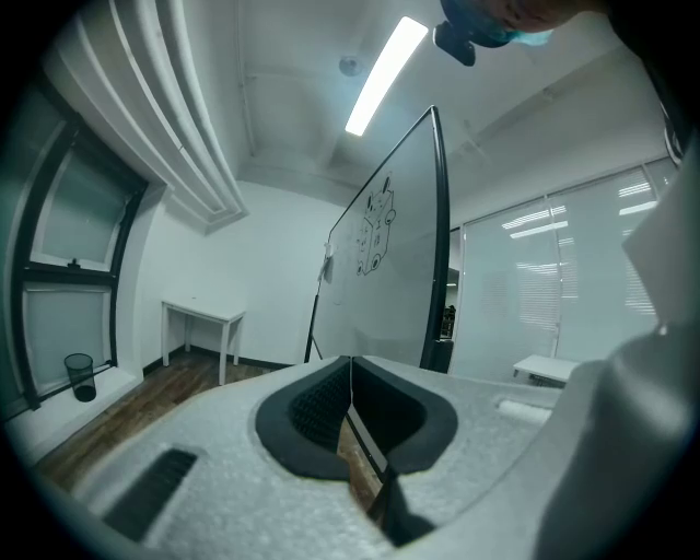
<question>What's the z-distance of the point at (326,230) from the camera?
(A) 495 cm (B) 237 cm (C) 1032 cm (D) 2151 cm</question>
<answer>(B) 237 cm</answer>
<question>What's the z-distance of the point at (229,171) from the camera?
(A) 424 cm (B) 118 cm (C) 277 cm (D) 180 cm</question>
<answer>(B) 118 cm</answer>
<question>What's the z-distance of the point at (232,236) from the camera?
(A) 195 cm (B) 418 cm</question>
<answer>(A) 195 cm</answer>
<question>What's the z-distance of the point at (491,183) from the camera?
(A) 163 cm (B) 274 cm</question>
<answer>(A) 163 cm</answer>
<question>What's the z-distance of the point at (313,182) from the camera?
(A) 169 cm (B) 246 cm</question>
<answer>(B) 246 cm</answer>
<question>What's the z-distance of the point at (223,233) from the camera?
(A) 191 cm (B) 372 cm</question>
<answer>(A) 191 cm</answer>
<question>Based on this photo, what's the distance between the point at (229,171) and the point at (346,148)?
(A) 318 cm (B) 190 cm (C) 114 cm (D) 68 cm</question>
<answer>(B) 190 cm</answer>
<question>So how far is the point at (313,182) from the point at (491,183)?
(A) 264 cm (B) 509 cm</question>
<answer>(A) 264 cm</answer>
